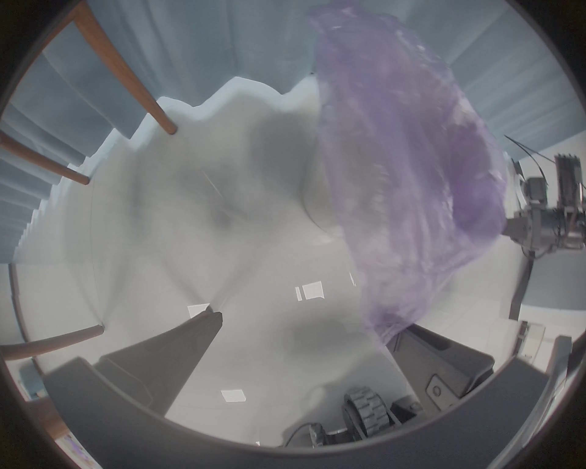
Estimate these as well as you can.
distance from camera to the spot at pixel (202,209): 28cm.
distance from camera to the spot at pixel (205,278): 27cm.
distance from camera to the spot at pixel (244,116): 31cm.
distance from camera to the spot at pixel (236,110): 30cm.
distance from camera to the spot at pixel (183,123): 28cm.
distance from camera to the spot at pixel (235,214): 29cm.
